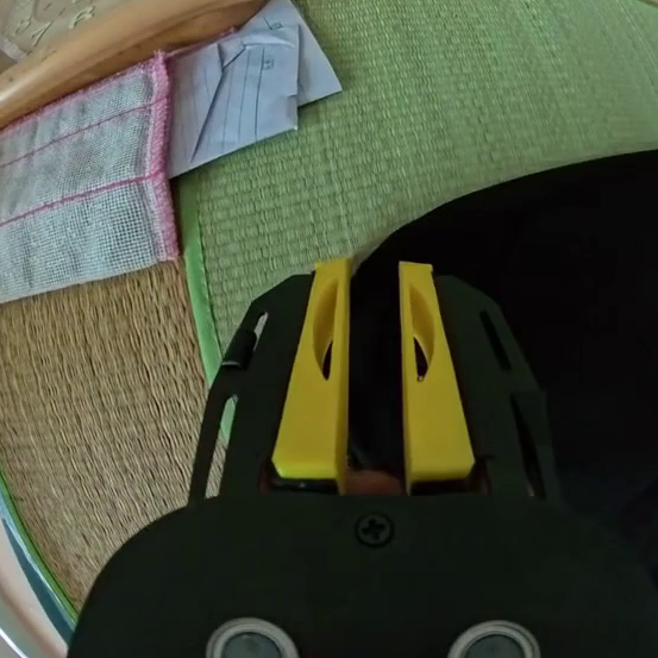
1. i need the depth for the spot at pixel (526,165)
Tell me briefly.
About 9.3 in.
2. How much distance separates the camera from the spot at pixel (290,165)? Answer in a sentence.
It's about 9.6 in away.
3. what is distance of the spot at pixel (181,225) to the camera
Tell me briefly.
Roughly 9.8 in from the viewpoint.
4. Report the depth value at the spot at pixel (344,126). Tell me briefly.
About 9.5 in from the camera.
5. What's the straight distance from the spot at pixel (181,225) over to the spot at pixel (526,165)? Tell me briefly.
Approximately 11.9 in.
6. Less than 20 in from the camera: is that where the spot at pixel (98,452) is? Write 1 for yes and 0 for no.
1
